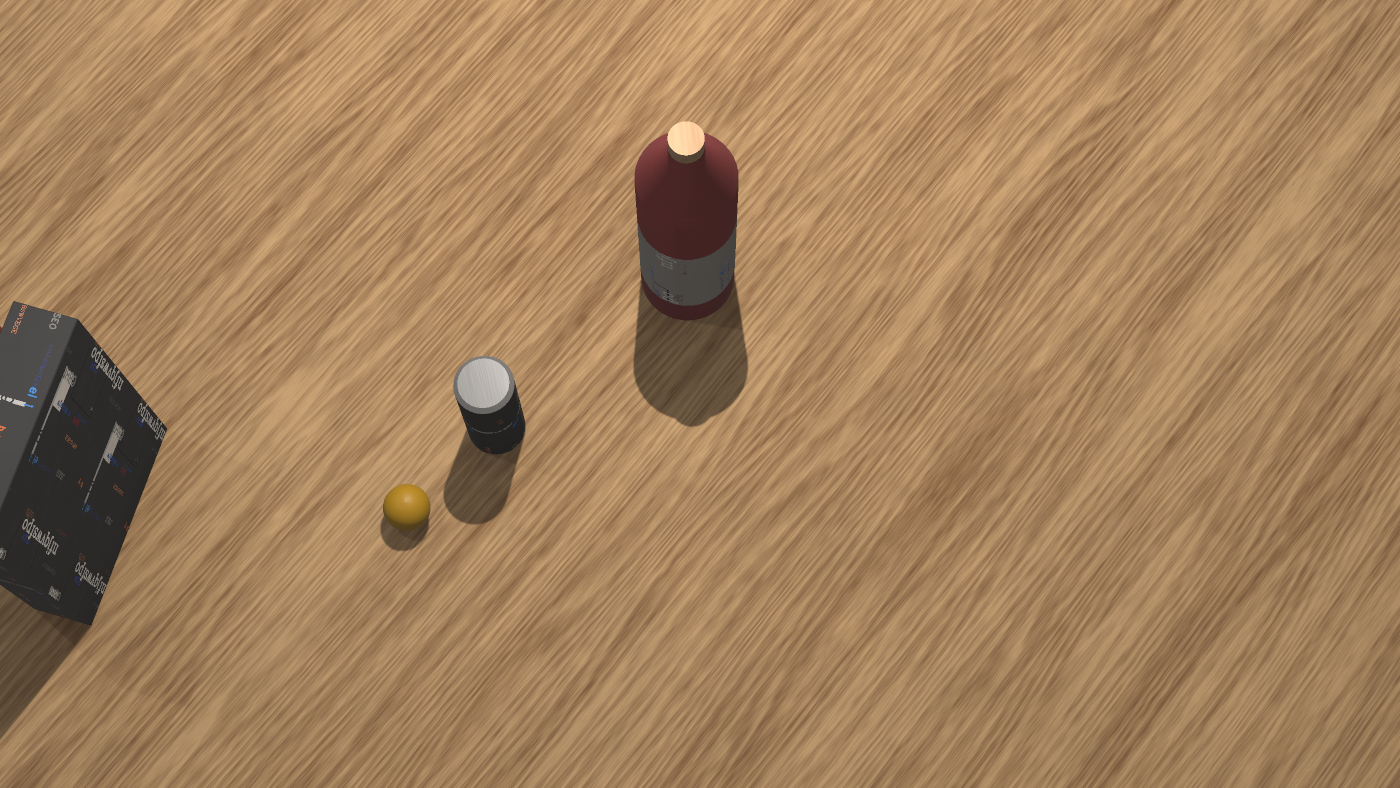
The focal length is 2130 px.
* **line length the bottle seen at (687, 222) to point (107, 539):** 59cm.
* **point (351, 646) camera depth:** 190cm.
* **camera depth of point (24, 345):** 167cm.
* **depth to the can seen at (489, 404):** 183cm.
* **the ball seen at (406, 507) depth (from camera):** 190cm.
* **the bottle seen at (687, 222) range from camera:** 177cm.
